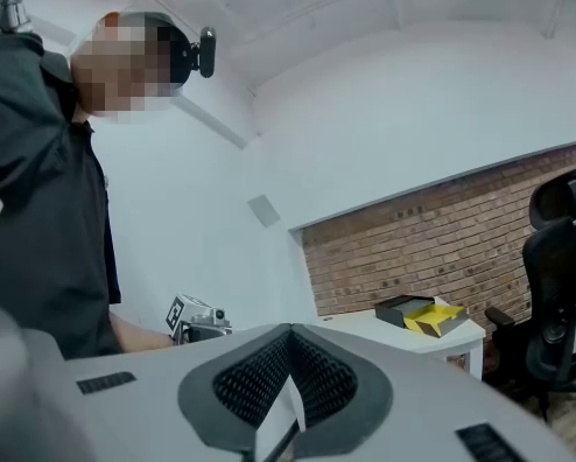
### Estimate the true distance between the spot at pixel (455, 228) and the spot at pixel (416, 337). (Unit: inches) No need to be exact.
32 in

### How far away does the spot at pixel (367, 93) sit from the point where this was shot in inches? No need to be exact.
45 in

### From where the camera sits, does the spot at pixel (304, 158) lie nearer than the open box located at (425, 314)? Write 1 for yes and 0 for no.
0

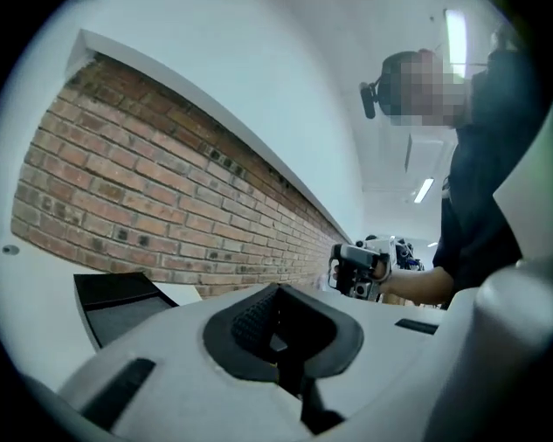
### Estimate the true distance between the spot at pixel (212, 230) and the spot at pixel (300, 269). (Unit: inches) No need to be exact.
37 in

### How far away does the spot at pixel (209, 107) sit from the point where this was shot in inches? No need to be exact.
14 in

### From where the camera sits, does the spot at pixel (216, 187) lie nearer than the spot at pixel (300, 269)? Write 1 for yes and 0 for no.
1

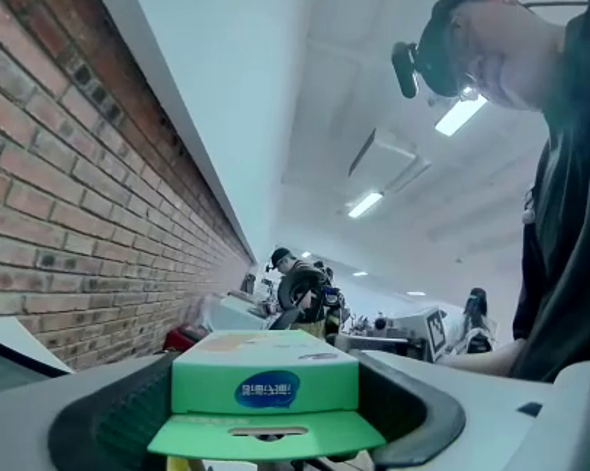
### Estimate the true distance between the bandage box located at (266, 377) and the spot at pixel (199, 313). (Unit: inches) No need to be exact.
76 in

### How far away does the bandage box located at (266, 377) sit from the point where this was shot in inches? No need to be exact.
3 in

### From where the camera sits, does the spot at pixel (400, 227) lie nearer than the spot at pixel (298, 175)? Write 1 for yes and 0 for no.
0

